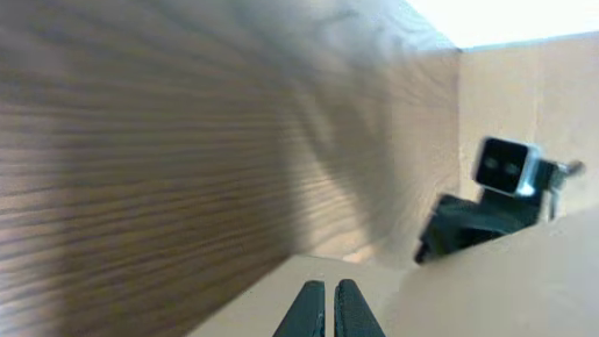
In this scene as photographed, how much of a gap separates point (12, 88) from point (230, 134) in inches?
4.90

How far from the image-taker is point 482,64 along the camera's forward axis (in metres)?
0.880

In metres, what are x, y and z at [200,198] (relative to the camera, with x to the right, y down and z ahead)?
(-0.061, 0.018, 0.241)

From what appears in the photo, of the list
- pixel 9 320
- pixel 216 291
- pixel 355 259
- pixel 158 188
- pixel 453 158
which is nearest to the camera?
pixel 9 320

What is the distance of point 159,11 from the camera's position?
216 millimetres

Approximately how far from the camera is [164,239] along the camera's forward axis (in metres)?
0.219

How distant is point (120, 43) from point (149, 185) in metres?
0.075

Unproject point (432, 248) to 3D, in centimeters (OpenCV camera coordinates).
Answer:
(9.2, 5.5, 25.5)

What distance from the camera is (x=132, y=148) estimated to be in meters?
0.203

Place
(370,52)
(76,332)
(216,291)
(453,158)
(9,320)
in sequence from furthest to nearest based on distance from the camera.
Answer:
(453,158) > (370,52) > (216,291) > (76,332) > (9,320)

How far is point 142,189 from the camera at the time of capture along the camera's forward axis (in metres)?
0.208

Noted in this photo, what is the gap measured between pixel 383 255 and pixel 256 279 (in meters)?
0.262

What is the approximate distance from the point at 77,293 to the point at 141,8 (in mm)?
146

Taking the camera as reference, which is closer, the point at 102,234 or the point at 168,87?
the point at 102,234

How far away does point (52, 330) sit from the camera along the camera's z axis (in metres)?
0.172

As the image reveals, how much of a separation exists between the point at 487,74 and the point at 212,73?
0.826 metres

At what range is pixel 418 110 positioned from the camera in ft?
2.084

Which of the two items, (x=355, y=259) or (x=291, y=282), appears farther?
(x=355, y=259)

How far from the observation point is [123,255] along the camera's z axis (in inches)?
7.84

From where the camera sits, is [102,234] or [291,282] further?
[291,282]

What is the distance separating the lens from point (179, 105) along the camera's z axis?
0.228m

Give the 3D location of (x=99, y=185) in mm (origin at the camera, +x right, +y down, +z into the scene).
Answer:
(-96, 8, 189)

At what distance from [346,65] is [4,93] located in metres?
0.311
